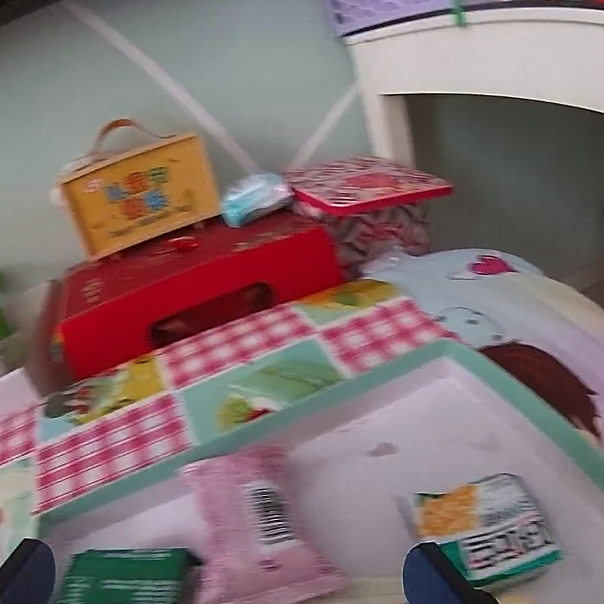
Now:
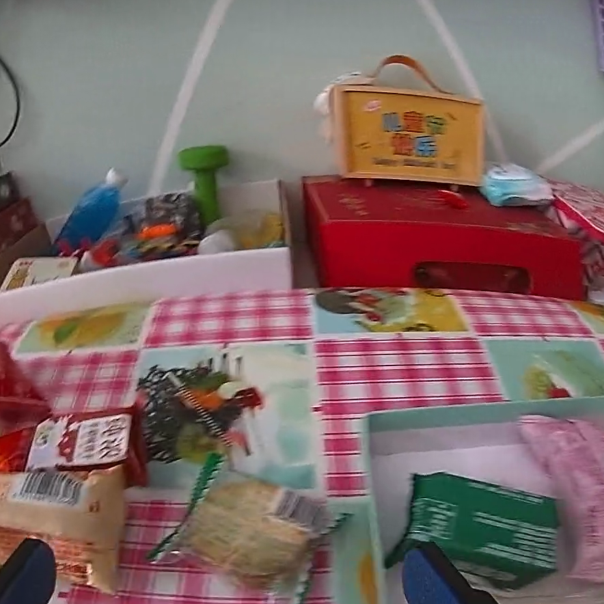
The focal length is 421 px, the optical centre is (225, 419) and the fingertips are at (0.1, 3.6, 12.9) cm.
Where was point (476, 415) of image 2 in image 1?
[141, 481]
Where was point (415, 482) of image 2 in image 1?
[74, 562]
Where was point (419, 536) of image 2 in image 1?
out of view
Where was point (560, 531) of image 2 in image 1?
[185, 581]
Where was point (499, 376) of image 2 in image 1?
[190, 424]
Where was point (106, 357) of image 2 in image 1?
out of view
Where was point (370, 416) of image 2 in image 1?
[46, 514]
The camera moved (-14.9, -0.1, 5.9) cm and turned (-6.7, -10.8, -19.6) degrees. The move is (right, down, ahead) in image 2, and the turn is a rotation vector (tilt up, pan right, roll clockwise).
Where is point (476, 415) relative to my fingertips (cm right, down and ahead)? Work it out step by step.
Match in image 1: (141, 481)
Lens distortion: too large to triangulate
Depth ≈ 19.7 cm
Right of the camera ≈ 13.5 cm
Down from the camera ≈ -0.2 cm
Offset = (right, down, depth) - fingertips = (13.5, -0.2, 19.7) - (0.1, 3.6, 12.9) = (13.4, -3.8, 6.8) cm
Would the fingertips close on that exact spot? no
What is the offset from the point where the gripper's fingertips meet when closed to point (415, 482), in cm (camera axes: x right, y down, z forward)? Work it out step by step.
Match in image 1: (74, 562)
Lens distortion: too large to triangulate
Depth ≈ 18.0 cm
Right of the camera ≈ 8.8 cm
Down from the camera ≈ 2.9 cm
Offset = (right, down, depth) - fingertips = (8.8, 2.9, 18.0) - (0.1, 3.6, 12.9) = (8.7, -0.7, 5.1) cm
Would the fingertips close on that exact spot? no
